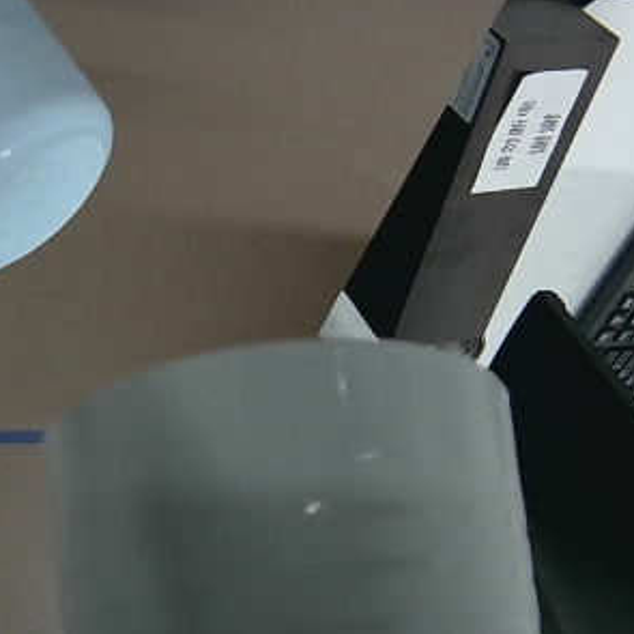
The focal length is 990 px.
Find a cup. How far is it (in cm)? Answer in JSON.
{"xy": [299, 587], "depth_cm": 10.7}
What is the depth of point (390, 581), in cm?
10.9
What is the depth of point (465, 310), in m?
0.67
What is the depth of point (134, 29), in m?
0.39
